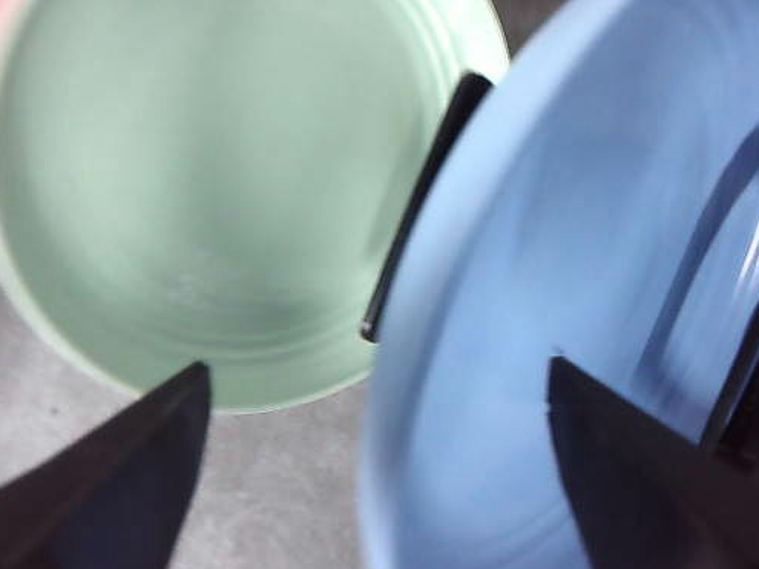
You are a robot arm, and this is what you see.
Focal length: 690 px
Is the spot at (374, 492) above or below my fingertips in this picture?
In the picture, the spot at (374, 492) is below the fingertips.
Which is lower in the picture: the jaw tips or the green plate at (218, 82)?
In the picture, the jaw tips appear lower than the green plate at (218, 82).
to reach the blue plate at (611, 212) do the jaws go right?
Yes.
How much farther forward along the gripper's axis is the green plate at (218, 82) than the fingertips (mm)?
156 millimeters from the fingertips.
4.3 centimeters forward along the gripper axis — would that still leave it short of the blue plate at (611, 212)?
Yes.
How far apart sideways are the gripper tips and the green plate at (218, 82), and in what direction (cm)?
It's 5.9 centimeters left.
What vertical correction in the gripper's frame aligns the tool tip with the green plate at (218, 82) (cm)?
Go 2.6 centimeters up.
